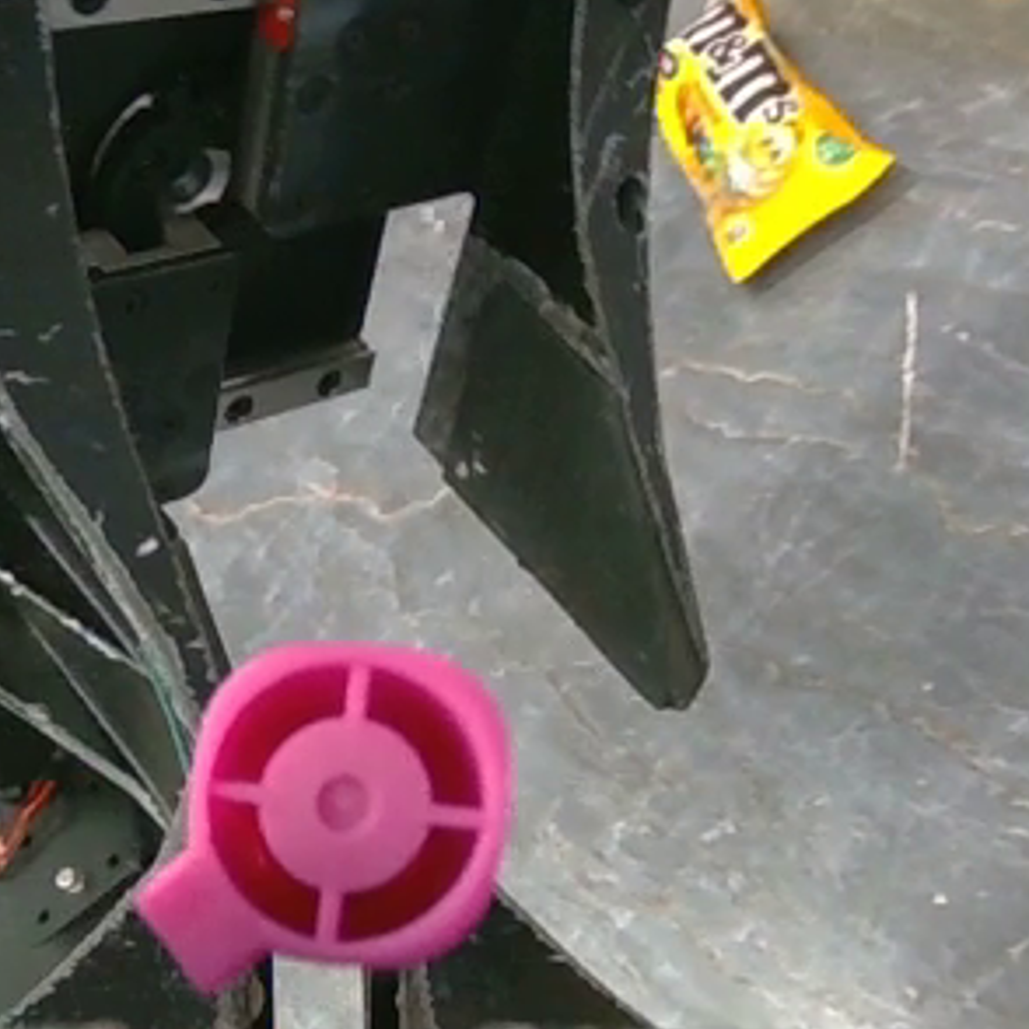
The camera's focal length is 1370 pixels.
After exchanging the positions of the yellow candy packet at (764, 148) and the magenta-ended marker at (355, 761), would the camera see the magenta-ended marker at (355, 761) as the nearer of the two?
no

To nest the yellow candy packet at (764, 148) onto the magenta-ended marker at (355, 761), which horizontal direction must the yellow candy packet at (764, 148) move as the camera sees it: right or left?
left

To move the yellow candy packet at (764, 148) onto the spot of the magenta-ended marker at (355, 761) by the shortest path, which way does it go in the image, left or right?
left

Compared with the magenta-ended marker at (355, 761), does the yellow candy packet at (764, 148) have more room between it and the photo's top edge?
no

